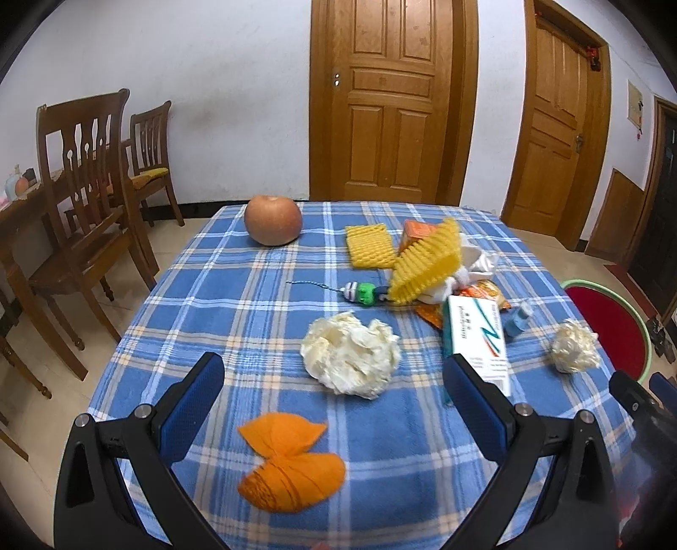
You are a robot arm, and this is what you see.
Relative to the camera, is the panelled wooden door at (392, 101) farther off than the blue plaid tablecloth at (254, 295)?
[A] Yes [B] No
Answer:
A
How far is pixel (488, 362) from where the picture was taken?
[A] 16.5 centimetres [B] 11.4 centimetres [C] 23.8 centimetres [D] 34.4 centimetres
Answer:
A
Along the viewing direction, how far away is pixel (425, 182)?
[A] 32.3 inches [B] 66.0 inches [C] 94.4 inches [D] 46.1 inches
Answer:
B
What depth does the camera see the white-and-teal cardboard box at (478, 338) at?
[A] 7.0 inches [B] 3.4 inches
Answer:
A
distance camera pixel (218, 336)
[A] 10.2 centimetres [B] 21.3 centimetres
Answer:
B
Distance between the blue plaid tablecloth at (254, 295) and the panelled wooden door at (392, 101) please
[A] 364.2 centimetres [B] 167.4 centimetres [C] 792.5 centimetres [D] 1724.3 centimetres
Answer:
B
